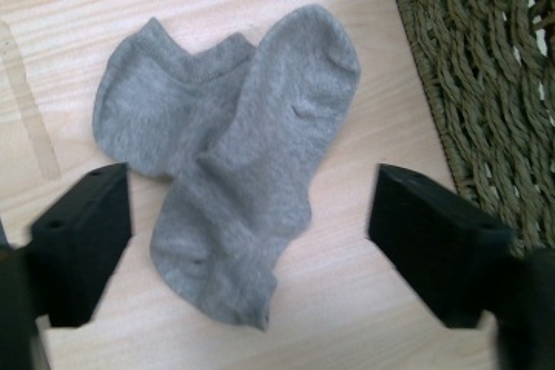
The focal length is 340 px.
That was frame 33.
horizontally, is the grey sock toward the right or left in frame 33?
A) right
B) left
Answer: B
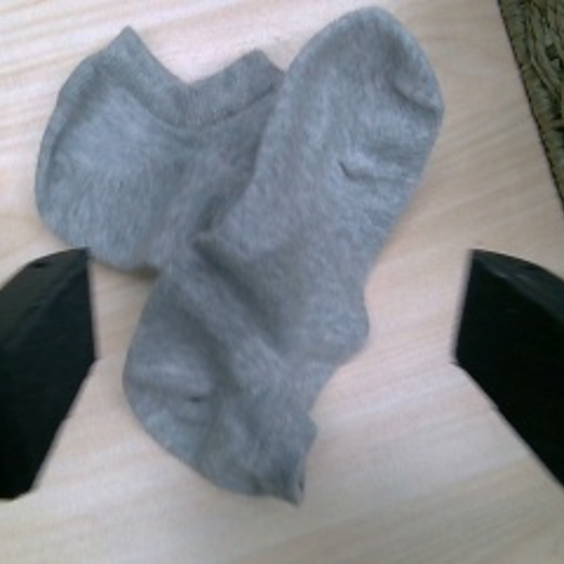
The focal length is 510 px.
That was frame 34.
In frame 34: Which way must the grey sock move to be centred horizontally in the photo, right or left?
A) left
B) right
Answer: B
